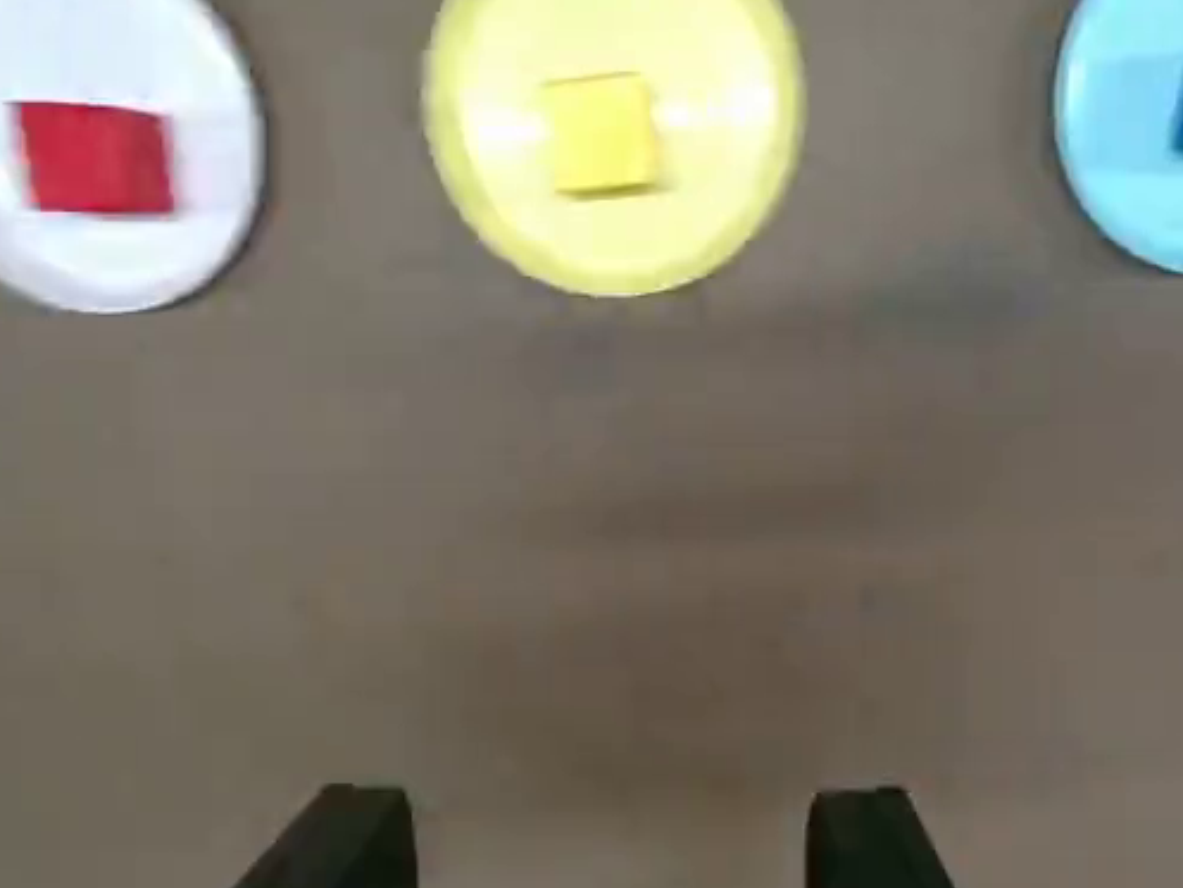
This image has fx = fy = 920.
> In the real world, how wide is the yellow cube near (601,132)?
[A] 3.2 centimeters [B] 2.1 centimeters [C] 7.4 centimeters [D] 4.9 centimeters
D
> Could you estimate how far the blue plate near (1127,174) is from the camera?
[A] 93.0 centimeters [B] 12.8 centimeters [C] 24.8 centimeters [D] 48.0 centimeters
D
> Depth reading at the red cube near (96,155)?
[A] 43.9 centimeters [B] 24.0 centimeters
A
